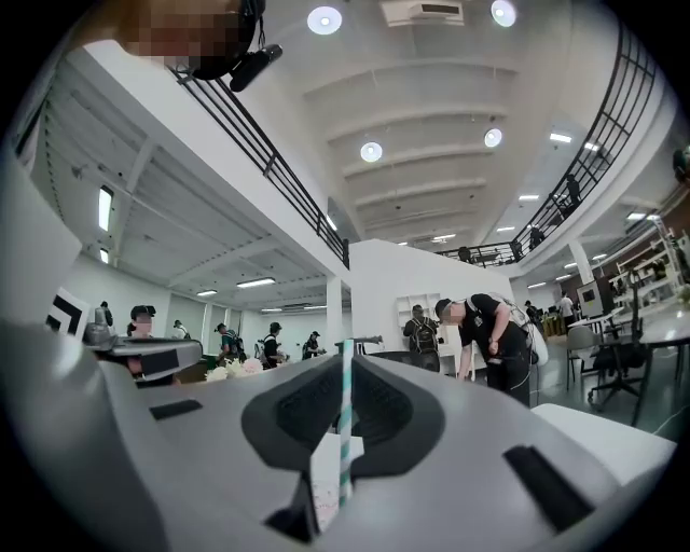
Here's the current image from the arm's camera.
In terms of distance to the camera, which is greater: pixel (300, 212) or pixel (447, 163)? Answer: Pixel (447, 163).
Calculate the distance from pixel (418, 229) to pixel (441, 198). Use m. Answer: 2.33 m.
What's the distance to pixel (224, 238) from the camera position? Use m. Answer: 2.40 m.
Distance of pixel (355, 193) from camera < 3 m? Answer: No.
